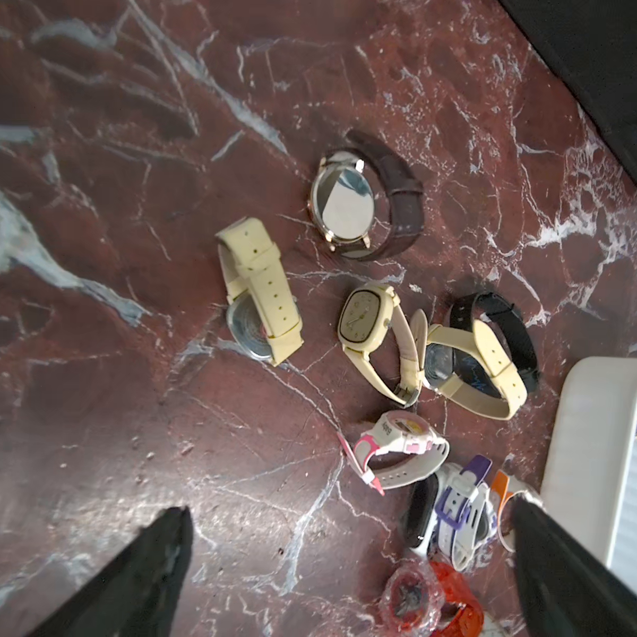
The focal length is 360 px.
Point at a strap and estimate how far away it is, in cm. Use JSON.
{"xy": [476, 523], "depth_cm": 24.2}
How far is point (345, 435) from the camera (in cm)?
21.5
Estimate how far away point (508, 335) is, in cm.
27.4
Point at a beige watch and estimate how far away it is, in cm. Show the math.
Pixel: (476, 341)
Opposite edges: (427, 339), (526, 394)
Size in the image = √((526 − 427)² + (394 − 339)²) = 113 px
Actual size ≈ 6.6 cm
Depth = focal length × actual size ÷ size in the image = 360 × 6.6 ÷ 113 = 21.0 cm
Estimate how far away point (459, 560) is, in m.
0.25
